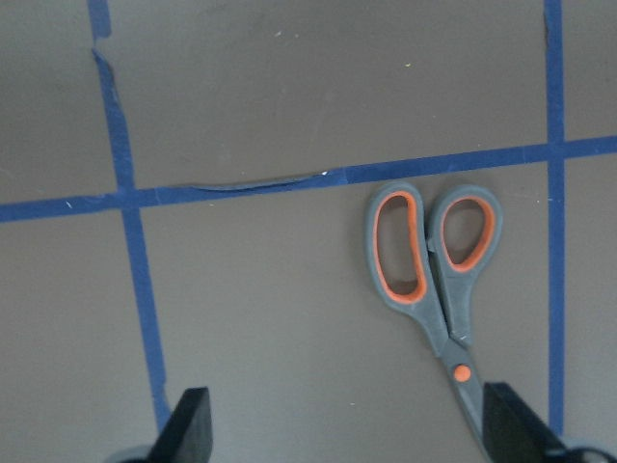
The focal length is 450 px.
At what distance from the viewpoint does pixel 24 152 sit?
0.759 ft

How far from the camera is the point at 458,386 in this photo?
0.871ft

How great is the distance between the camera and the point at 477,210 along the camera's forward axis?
25.4 cm

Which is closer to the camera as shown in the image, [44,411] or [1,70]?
[1,70]

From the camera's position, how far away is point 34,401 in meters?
0.25

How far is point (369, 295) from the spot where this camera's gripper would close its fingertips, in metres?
0.10

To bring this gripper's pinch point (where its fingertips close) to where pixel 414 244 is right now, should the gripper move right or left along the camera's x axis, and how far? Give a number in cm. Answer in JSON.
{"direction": "right", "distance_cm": 4.6}

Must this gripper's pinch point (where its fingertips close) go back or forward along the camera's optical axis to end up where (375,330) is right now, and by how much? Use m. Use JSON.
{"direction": "forward", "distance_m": 0.100}

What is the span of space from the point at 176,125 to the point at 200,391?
0.14m

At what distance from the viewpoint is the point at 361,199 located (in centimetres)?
24.8

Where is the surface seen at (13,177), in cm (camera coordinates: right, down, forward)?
(-15.5, -2.9, 23.3)

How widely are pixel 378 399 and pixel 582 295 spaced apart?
137 millimetres

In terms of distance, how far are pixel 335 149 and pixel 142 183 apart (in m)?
0.10

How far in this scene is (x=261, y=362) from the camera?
0.26 m

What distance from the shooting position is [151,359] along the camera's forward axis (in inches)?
9.97

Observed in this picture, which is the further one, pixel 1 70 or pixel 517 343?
pixel 517 343

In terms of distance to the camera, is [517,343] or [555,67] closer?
[555,67]

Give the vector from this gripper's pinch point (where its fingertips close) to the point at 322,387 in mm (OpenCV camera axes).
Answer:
(-5, 33, 103)

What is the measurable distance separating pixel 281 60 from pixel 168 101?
0.206 feet

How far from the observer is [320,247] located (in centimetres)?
25.0

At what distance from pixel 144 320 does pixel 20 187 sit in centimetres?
9.5

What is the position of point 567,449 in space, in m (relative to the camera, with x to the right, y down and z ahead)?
(0.064, 0.054, 0.111)

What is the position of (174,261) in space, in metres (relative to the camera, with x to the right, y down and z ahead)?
(-0.074, 0.016, 0.246)

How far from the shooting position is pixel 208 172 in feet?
0.79

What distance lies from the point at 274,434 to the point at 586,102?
10.27 inches
